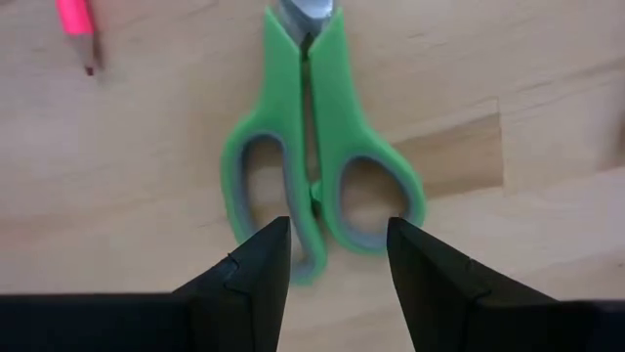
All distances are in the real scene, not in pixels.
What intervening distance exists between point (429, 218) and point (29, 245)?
6.75 inches

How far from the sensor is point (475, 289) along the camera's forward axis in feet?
0.20

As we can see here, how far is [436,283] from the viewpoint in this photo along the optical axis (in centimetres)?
7.2

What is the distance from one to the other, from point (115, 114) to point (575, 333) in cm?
13.3

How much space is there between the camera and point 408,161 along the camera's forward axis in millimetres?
126

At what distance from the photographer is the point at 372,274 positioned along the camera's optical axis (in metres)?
0.15

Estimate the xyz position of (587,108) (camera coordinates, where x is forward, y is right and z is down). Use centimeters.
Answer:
(12.0, 10.5, -2.7)

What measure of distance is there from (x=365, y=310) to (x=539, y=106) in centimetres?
11.9

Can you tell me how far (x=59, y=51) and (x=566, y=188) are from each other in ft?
0.66

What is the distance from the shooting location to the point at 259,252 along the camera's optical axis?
0.252 feet

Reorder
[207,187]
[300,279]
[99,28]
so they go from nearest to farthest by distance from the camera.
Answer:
[99,28], [207,187], [300,279]

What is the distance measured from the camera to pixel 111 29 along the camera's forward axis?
0.10m

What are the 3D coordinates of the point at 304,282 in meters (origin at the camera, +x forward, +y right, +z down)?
(0.150, -0.005, 0.049)

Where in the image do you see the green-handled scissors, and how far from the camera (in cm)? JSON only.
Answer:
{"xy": [334, 108], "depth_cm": 10.5}

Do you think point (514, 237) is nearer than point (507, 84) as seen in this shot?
No

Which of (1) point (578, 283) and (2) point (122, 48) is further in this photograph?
(1) point (578, 283)

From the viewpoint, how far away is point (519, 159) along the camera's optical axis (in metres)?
0.13

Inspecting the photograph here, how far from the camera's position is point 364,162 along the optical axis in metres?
0.12
